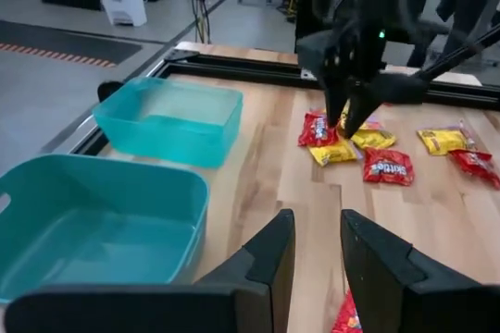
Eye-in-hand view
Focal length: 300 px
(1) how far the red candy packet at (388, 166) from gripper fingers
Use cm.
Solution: 37.2cm
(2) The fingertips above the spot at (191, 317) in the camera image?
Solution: yes
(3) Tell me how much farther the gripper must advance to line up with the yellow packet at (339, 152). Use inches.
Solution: 13.8in
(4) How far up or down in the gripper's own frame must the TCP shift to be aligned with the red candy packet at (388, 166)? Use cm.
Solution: 9.5cm down
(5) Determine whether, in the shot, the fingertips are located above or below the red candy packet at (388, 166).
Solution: below
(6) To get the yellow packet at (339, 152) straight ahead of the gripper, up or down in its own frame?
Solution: down
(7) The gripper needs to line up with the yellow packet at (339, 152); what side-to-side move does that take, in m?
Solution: 0.062m to the right
